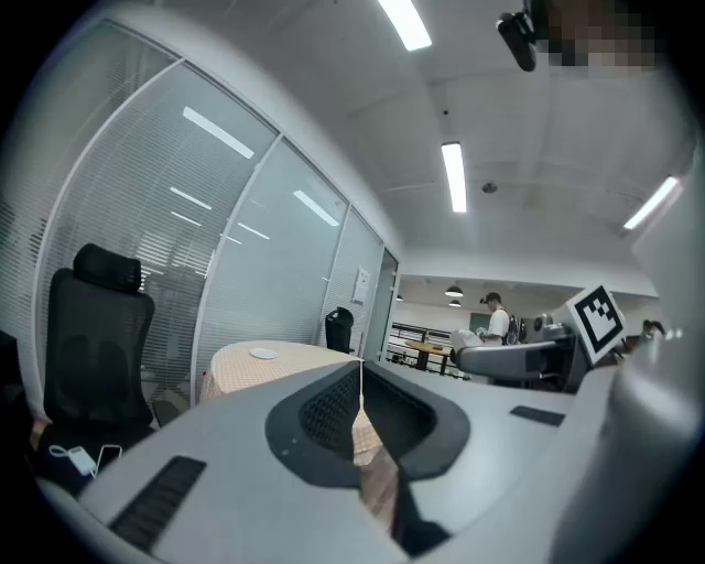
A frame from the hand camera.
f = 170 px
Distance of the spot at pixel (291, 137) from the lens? 114.1 cm
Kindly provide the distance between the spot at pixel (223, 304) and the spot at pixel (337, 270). 118.7 cm
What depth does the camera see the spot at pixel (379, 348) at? 322.3 cm
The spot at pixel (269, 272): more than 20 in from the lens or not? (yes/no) yes
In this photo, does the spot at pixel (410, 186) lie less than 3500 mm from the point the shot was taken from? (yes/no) yes
